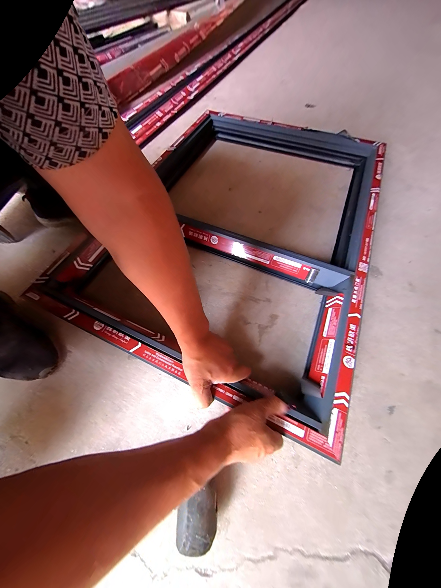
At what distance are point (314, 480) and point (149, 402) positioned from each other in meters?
0.34

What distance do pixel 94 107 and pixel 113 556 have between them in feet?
1.10

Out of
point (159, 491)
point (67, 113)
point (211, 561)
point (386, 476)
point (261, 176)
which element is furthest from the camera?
point (261, 176)

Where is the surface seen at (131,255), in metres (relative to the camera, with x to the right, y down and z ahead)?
(-0.106, -0.046, 0.225)

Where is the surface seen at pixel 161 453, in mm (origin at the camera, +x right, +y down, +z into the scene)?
(-65, 176, 209)

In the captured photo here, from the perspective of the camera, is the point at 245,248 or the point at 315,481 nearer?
the point at 315,481

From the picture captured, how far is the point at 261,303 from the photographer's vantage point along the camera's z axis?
494 millimetres

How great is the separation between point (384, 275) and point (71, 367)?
2.711ft

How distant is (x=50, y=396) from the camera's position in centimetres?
40.4

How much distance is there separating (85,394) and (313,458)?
472mm

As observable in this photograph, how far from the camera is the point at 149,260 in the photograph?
228 mm

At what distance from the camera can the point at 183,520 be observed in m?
0.28

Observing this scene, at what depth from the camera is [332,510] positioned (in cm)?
31.7

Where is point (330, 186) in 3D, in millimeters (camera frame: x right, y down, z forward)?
(405, -395, 696)

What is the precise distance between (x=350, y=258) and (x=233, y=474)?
1.725ft

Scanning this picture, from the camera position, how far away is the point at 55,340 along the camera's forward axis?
1.485 ft

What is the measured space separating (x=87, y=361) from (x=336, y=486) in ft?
1.80

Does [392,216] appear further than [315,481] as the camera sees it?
Yes

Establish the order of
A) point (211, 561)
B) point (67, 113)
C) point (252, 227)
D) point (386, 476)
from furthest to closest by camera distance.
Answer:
point (252, 227) > point (386, 476) > point (211, 561) > point (67, 113)

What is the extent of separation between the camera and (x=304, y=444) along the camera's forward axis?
309 millimetres

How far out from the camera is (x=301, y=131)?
0.71m

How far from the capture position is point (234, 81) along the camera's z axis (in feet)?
3.34

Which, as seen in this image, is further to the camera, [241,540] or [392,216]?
[392,216]
